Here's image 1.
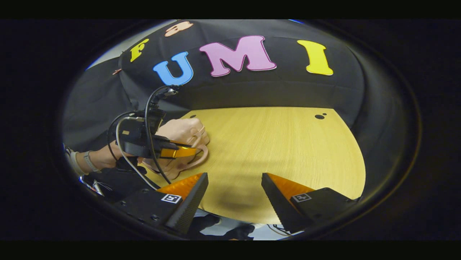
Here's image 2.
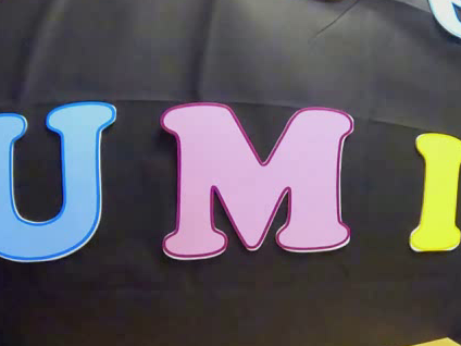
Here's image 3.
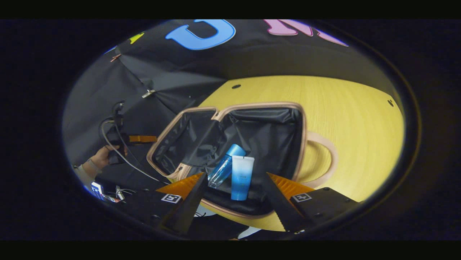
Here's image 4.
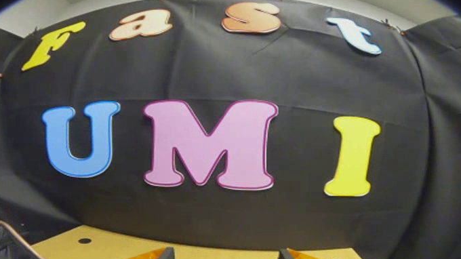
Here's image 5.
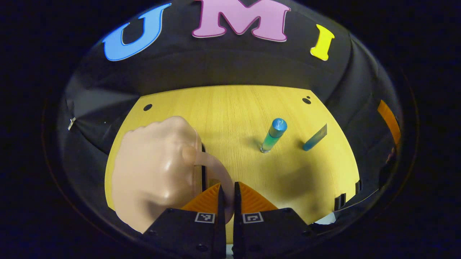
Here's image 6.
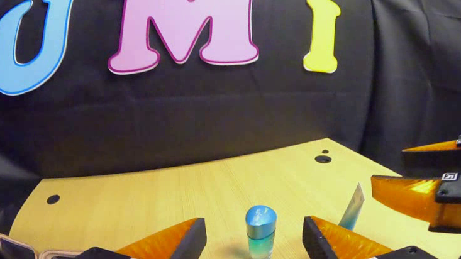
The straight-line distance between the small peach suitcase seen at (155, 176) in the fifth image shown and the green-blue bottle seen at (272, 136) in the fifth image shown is 0.250 meters.
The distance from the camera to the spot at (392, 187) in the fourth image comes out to 0.544 meters.
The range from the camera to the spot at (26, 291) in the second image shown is 0.607 meters.
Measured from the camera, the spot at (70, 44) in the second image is 0.632 meters away.
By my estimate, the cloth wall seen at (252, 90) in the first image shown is 0.599 meters from the camera.
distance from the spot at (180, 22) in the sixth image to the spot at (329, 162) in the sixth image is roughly 0.602 meters
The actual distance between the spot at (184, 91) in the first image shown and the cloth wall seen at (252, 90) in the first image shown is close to 0.528 meters.
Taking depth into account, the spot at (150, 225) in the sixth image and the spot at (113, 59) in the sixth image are 0.415 meters apart.
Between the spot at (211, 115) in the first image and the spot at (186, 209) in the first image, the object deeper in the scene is the spot at (211, 115) in the first image.
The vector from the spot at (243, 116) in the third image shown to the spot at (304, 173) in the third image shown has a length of 0.232 meters.
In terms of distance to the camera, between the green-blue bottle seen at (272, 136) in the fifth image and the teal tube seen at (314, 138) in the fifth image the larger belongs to the teal tube.
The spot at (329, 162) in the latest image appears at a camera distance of 0.569 meters.
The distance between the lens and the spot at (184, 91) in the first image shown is 0.722 meters.
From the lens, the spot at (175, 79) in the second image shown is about 0.657 meters away.
